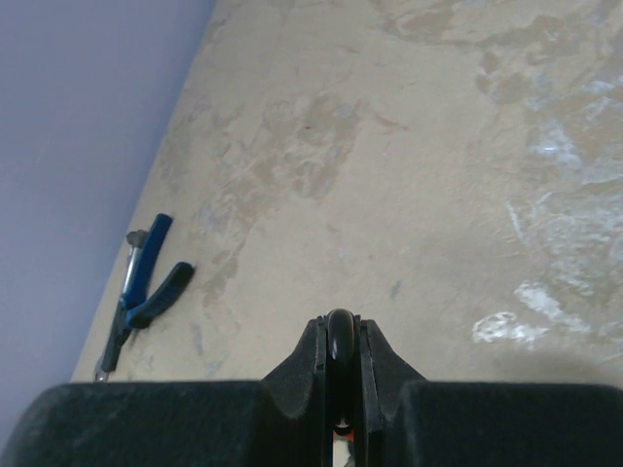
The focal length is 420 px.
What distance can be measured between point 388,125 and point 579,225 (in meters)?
0.139

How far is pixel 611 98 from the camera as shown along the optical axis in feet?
0.567

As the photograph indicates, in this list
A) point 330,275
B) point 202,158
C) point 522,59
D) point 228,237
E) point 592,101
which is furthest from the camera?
point 202,158

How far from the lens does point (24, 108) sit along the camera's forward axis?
542mm

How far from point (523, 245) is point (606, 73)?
8.6 cm

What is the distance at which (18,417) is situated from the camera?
2.016ft

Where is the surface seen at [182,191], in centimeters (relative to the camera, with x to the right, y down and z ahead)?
(-14.7, -4.9, 50.3)

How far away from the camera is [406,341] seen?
219 mm

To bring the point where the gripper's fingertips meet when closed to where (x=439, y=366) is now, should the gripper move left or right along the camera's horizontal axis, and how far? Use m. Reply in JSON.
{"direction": "right", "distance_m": 0.051}

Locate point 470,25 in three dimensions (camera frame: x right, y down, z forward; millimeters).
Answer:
(95, -125, 245)

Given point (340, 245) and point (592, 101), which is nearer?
point (592, 101)

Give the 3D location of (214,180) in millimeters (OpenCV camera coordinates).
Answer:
(-98, -54, 445)

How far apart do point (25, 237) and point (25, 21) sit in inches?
10.21

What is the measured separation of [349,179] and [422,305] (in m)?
0.108

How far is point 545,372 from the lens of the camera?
0.164 metres

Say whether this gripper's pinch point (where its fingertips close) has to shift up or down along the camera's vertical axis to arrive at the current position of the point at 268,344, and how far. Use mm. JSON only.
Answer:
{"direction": "down", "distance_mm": 42}

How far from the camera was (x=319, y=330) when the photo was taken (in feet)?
0.393

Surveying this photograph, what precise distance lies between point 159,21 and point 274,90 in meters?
0.305

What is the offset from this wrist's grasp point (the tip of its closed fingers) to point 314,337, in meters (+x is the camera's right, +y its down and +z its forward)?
(-0.010, -0.010, -0.033)

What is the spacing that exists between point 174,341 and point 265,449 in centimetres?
40.9

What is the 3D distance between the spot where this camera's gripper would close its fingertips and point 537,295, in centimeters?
9.2

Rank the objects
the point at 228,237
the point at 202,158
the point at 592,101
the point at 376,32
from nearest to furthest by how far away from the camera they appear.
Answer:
the point at 592,101
the point at 376,32
the point at 228,237
the point at 202,158

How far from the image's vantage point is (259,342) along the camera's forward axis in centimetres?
31.4

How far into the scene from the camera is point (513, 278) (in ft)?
0.606

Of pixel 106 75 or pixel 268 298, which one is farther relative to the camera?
pixel 106 75

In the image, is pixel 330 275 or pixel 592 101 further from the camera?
pixel 330 275

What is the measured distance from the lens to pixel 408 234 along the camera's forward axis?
0.779ft
